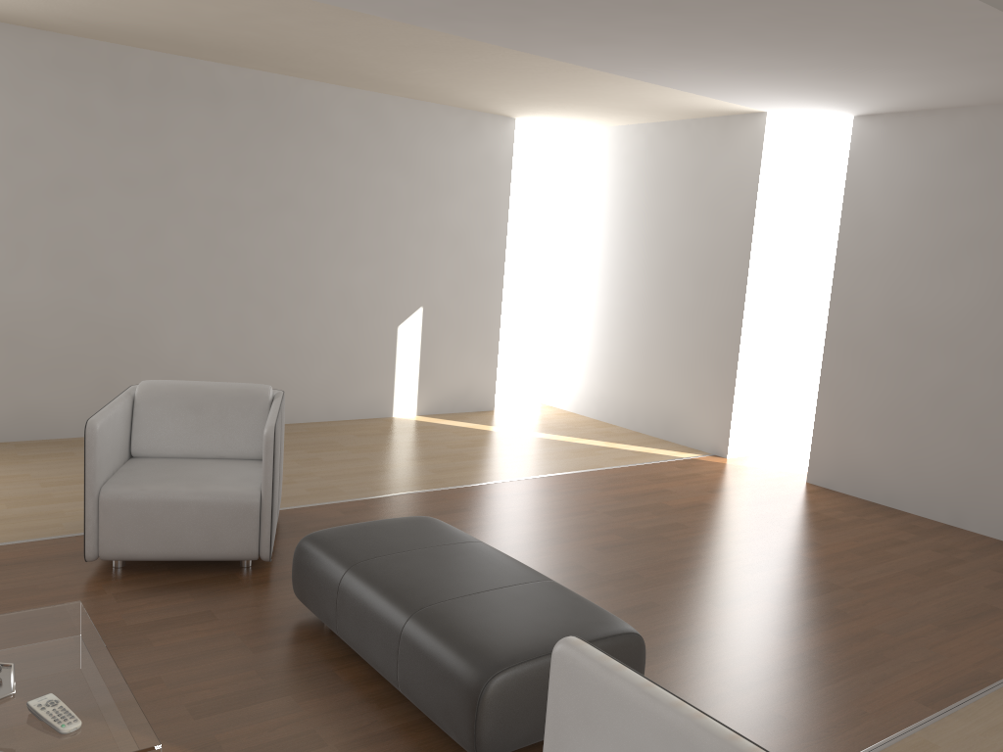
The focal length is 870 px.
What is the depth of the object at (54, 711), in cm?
205.6
